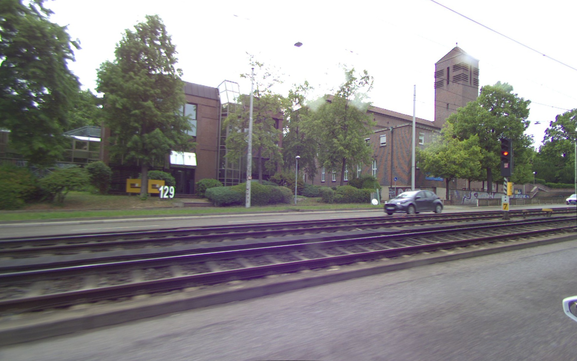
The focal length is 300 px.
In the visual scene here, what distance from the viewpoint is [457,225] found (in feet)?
34.4

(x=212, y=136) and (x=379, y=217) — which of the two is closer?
(x=379, y=217)

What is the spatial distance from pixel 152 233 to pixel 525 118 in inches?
1841

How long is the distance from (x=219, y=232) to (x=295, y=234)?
8.93 ft

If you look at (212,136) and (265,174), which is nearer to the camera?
(212,136)

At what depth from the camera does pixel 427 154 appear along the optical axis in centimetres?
3317

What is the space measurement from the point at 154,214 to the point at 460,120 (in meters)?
40.6

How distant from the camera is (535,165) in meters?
68.5

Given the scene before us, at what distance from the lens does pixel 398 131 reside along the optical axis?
1537 inches

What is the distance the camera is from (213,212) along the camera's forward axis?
17.5 metres

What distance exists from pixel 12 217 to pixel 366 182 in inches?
1091

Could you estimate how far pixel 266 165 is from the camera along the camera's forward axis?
95.6ft

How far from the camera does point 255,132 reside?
78.3ft

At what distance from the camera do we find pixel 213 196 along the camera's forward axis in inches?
896

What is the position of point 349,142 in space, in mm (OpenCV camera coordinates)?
(6012, -3945, 30045)

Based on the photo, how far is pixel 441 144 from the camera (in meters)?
34.1

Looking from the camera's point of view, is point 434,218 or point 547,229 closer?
point 547,229

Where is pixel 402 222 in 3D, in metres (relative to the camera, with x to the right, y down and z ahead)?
(4.41, 1.50, 11.69)

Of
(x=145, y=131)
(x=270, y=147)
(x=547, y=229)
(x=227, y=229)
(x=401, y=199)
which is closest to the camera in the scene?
(x=227, y=229)

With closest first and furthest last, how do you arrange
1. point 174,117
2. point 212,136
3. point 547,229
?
point 547,229 < point 174,117 < point 212,136

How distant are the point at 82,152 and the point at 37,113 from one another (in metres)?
15.3

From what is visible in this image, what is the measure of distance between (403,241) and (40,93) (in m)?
20.8

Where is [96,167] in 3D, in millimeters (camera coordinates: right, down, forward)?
(-15838, -1203, 24160)
